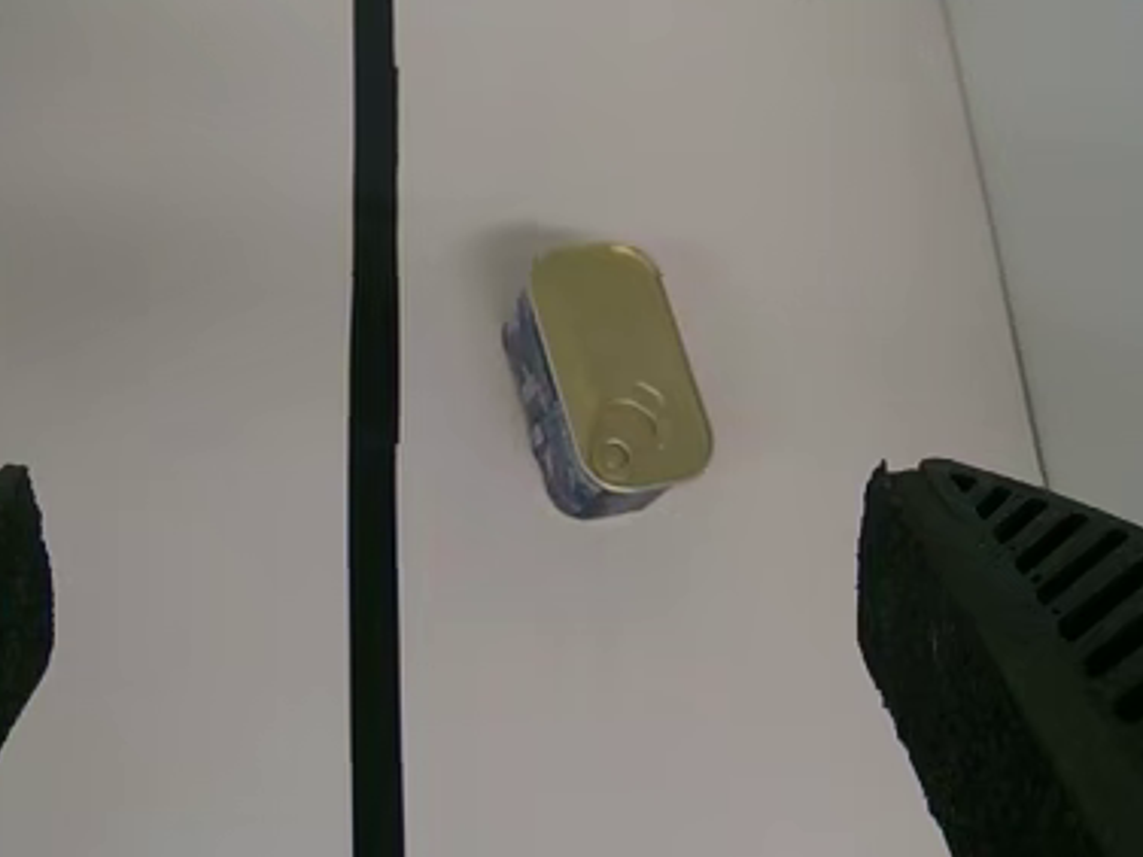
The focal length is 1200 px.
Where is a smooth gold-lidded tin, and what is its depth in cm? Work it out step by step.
Position in the image: (615, 408)
Opposite edges: (561, 251), (643, 506)
Size in pixels = sqrt((643 - 561)^2 + (506 - 251)^2) = 268 px
Real size ≈ 10.3 cm
Depth = focal length * real size / size in pixels = 1200 * 10.3 / 268 = 46.1 cm
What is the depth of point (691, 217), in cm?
54.9
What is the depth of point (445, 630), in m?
0.443
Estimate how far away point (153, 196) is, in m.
0.472
